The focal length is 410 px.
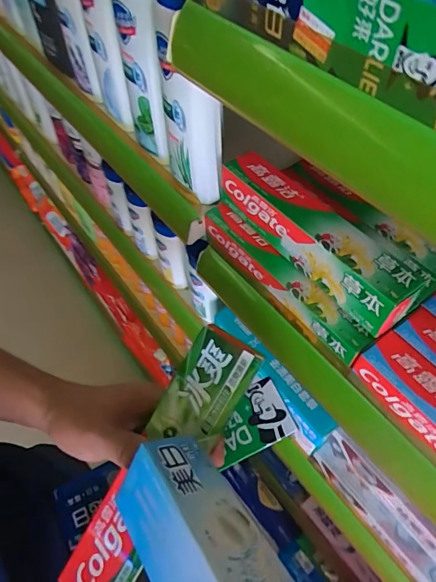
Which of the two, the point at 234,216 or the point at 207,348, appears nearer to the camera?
the point at 207,348

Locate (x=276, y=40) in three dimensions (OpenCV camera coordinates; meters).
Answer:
(0.030, -0.131, 0.212)

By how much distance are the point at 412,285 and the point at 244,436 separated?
17.3 centimetres

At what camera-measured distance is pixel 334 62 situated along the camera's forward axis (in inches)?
7.58

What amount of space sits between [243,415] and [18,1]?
2.351 ft

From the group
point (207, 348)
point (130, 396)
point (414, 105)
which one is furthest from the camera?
point (130, 396)

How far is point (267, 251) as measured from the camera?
0.389 meters

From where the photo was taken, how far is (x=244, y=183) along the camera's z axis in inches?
14.95

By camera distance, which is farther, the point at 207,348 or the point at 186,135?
the point at 186,135

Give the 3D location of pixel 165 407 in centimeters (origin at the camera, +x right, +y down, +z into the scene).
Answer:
(-3.6, 7.9, 27.9)

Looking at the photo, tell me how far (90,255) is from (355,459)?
4.413 feet

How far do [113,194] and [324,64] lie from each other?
22.70 inches

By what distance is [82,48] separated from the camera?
1.653 feet

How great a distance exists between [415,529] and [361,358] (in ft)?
0.937

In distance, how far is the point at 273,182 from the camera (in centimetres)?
37.8

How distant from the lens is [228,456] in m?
0.320

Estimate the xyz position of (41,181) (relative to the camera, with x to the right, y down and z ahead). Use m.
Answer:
(-0.652, -0.405, 1.496)

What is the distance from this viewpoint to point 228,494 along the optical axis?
0.224 metres

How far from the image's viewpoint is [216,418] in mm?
275

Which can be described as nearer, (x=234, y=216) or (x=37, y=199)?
(x=234, y=216)

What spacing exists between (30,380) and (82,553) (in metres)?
0.131

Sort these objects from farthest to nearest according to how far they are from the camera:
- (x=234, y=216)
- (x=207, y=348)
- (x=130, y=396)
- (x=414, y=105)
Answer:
(x=234, y=216)
(x=130, y=396)
(x=207, y=348)
(x=414, y=105)

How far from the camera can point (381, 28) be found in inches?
6.52
